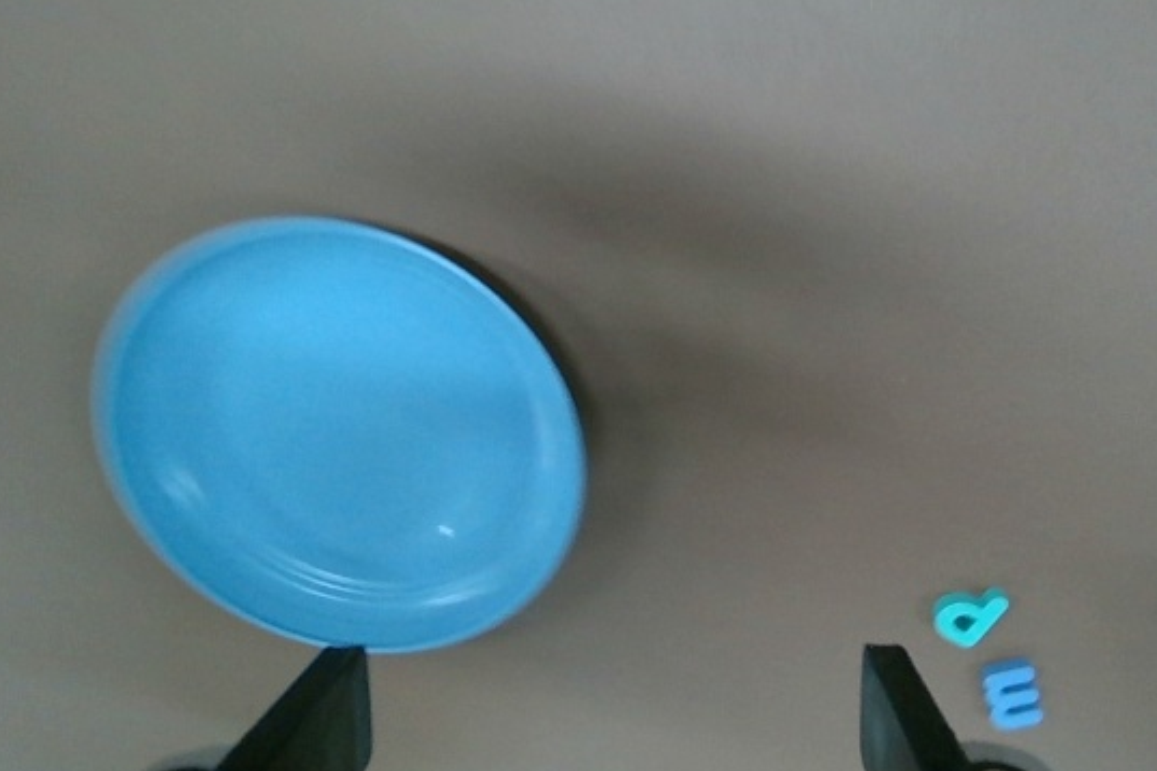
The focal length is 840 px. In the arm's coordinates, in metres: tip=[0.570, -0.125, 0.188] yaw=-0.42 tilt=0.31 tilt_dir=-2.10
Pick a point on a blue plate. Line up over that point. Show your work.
Blue plate: at (341, 433)
Going straight down, the gripper lands at: (659, 315)
Offset right in the image ≈ -0.140 m
Offset up in the image ≈ -0.052 m
Image right, in the arm's axes = (cos(yaw), sin(yaw)) = (cos(-0.42), sin(-0.42)) = (0.913, -0.408)
Image up, in the arm's axes = (-sin(yaw), cos(yaw)) = (0.408, 0.913)
Move = offset right × image right + offset up × image up = -0.140 × (0.913, -0.408) + (-0.052) × (0.408, 0.913) = (-0.149, 0.010) m
Target = tip + move = (0.570, -0.125) + (-0.149, 0.010) = (0.421, -0.115) m
Length of the move = √((-0.149)² + 0.010²) = 0.149 m
Already lined up (within 0.02 m)? 0.149 ≥ 0.02, so no
